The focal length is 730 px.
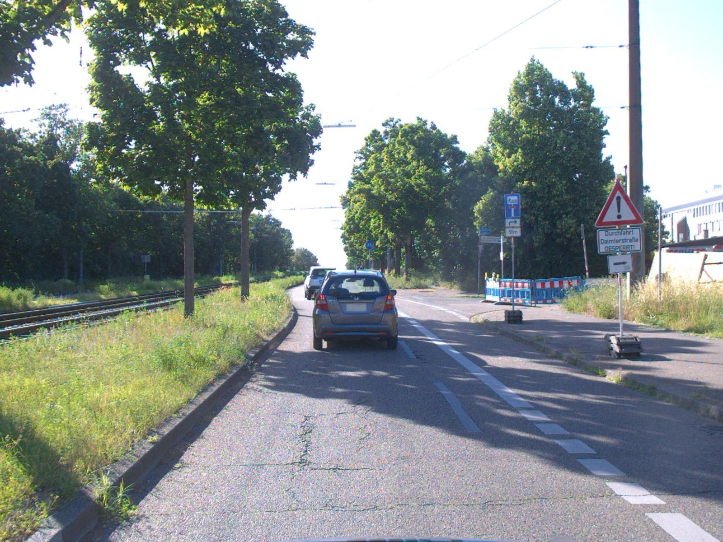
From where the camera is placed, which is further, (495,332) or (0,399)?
(495,332)

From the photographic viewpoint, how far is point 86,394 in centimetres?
670

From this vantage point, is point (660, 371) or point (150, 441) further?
point (660, 371)

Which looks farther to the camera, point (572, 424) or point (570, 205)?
point (570, 205)

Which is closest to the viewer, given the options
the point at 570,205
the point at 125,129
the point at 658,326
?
the point at 125,129

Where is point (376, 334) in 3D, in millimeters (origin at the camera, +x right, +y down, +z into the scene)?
(266, 1097, 13323)

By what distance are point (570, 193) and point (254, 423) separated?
38418mm

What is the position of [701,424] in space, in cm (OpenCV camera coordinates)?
(363, 156, 777)

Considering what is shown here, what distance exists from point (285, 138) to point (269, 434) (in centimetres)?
2169

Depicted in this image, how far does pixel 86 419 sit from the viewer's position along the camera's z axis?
18.8 ft

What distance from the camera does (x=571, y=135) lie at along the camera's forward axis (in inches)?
1660

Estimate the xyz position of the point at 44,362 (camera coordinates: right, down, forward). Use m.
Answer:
(-4.37, 1.20, 10.09)

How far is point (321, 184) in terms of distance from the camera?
199 ft

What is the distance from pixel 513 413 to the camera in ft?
26.5

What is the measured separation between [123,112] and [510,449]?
11976 mm

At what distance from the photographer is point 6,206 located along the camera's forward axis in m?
51.5

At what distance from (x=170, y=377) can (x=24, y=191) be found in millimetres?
49662

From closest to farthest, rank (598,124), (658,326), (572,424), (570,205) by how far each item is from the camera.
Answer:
(572,424) < (658,326) < (570,205) < (598,124)

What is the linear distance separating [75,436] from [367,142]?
57.7 m

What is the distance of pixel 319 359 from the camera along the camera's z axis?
12.8m

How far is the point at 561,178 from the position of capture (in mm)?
42848

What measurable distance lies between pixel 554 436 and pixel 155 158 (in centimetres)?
1102

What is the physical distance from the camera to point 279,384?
991 cm
